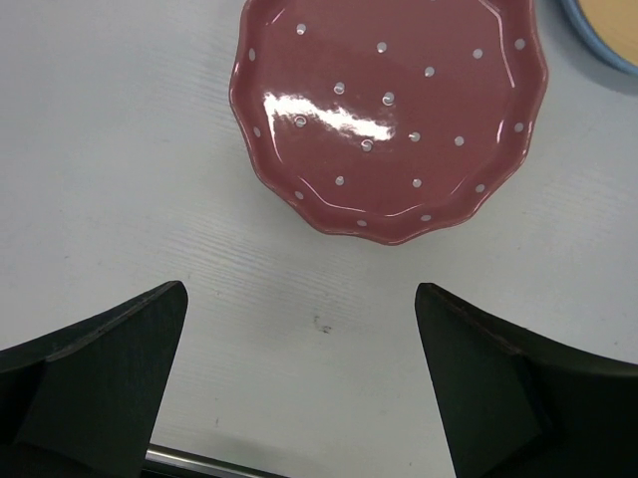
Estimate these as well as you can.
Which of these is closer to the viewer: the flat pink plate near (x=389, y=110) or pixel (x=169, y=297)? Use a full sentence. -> In this photo, of the flat pink plate near (x=389, y=110) and pixel (x=169, y=297), the one closer to the camera is pixel (x=169, y=297).
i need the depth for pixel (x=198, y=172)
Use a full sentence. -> Looking through the camera, pixel (x=198, y=172) is about 267 millimetres away.
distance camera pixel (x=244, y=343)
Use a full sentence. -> Pixel (x=244, y=343) lies at roughly 296 millimetres from the camera.
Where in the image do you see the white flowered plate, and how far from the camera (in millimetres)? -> This image doesn't seem to have a white flowered plate in it.
